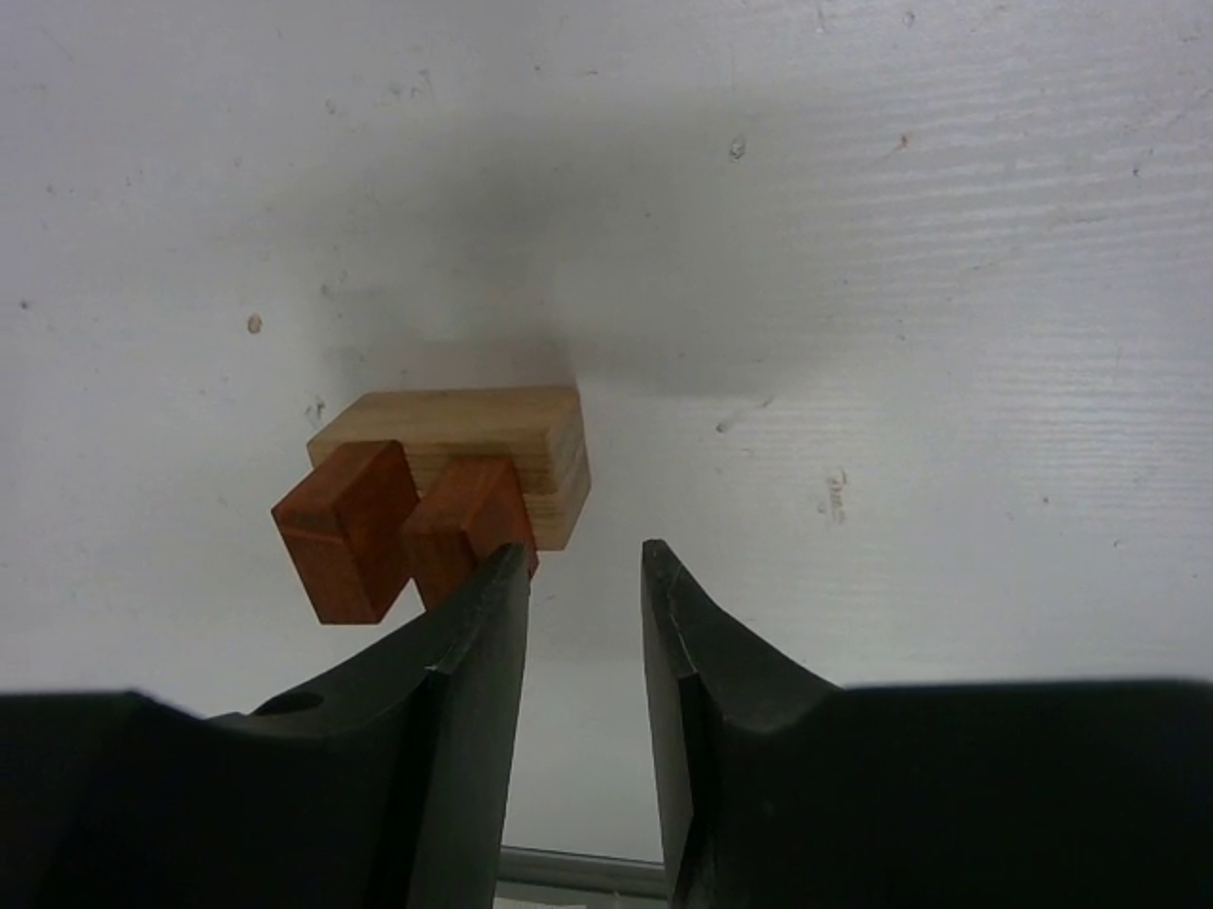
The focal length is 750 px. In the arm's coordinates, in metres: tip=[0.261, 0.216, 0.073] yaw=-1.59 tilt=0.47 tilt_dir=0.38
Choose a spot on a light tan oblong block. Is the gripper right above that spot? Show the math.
Light tan oblong block: at (497, 442)
Where the gripper would land: (627, 453)
Error right in the picture ~ -0.024 m
Error up in the picture ~ 0.015 m
Picture right, in the arm's axes = (cos(yaw), sin(yaw)) = (cos(-1.59), sin(-1.59)) = (-0.019, -1.000)
Picture up, in the arm's axes = (-sin(yaw), cos(yaw)) = (1.000, -0.019)
Move = error right * picture right + error up * picture up = -0.024 * (-0.019, -1.000) + 0.015 * (1.000, -0.019) = (0.015, 0.024) m
Target = tip + move = (0.261, 0.216) + (0.015, 0.024) = (0.276, 0.240) m
Distance to move = sqrt(0.015**2 + 0.024**2) = 0.028 m
Lined up (within 0.02 m)? 0.028 >= 0.02, so no
